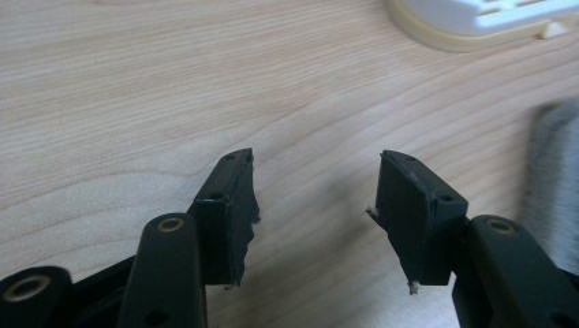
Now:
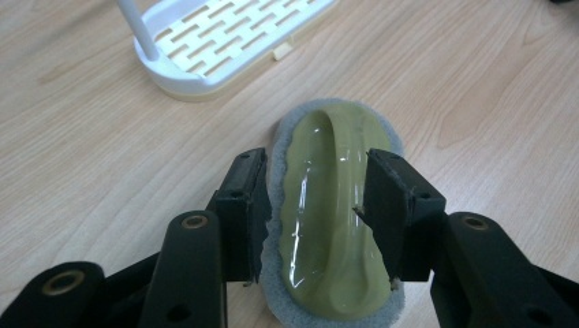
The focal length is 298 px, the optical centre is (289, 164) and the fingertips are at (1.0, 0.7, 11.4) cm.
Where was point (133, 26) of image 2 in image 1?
out of view
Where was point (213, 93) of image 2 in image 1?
[467, 42]
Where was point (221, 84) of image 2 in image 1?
[486, 33]
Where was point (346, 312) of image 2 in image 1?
out of view
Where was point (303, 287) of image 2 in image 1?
out of view
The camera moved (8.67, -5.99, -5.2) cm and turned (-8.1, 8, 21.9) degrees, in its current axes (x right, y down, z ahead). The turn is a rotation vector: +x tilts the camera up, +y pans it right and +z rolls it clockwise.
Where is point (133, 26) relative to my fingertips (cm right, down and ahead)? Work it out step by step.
In image 1: out of view, so can't triangulate
Estimated depth ≈ 15.4 cm
Right of the camera ≈ -8.2 cm
Down from the camera ≈ -7.2 cm
Offset = (right, down, depth) - fingertips = (-8.2, -7.2, 15.4) - (1.0, 0.7, 11.4) = (-9.2, -7.9, 4.0) cm
If I closed now, would that point be between the fingertips? no
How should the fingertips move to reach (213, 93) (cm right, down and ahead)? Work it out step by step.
In image 1: (467, 42)
Lens distortion: small
Without the rotation = (467, 42) rotated by (8.1, -8, -21.9) degrees = (362, -53)
Disparity in x = 362 - 213 = 149 px
Pixels from centre = 362 - 289 = 73 px
Depth = (focal length × move right - pixels from centre × move ahead) / disparity = (298 × 8.67 - 73 × (-5.2)) / 149 = (2583.66 - (-379.6)) / 149 = 2963.26 / 149 = 19.9 cm
Right of the camera = (x - centre x) × depth / focal length = (213 - 289) × 19.9 / 298 = -5.1 cm
Down from the camera = (y - centre y) × depth / focal length = (93 - 164) × 19.9 / 298 = -4.7 cm
Offset = (right, down, depth) - fingertips = (-5.1, -4.7, 19.9) - (1.0, 0.7, 11.4) = (-6.1, -5.4, 8.5) cm
If I closed now, would that point be between the fingertips? no
